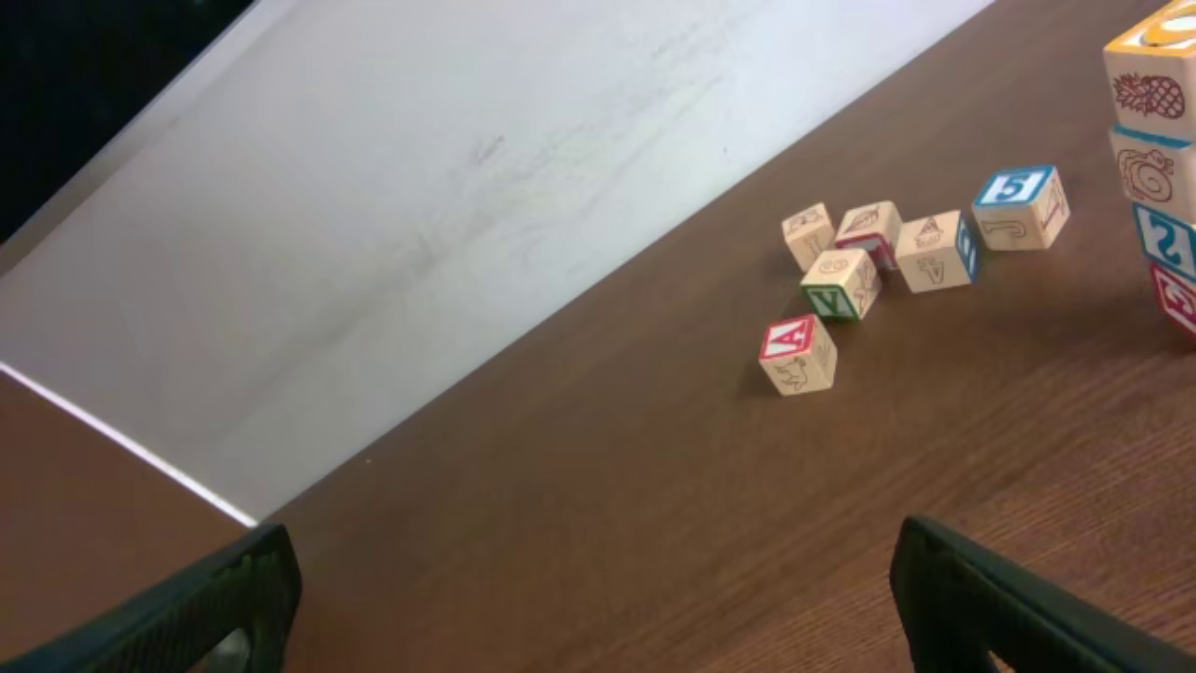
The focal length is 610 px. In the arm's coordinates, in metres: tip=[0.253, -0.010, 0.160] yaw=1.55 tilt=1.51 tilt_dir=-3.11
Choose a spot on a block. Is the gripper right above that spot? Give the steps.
Block: at (1019, 206)
Where the gripper would land: below the image
Error right in the image ~ 0.159 m
Error up in the image ~ 0.226 m
Image right, in the arm's axes = (cos(yaw), sin(yaw)) = (cos(1.55), sin(1.55)) = (0.021, 1.000)
Image up, in the arm's axes = (-sin(yaw), cos(yaw)) = (-1.000, 0.021)
Move = error right * image right + error up * image up = 0.159 * (0.021, 1.000) + 0.226 * (-1.000, 0.021) = (-0.223, 0.164) m
New position = tip + move = (0.253, -0.010) + (-0.223, 0.164) = (0.030, 0.154) m
Distance to move = sqrt((-0.223)**2 + 0.164**2) = 0.277 m
Lined up (within 0.02 m)? 0.277 >= 0.02, so no
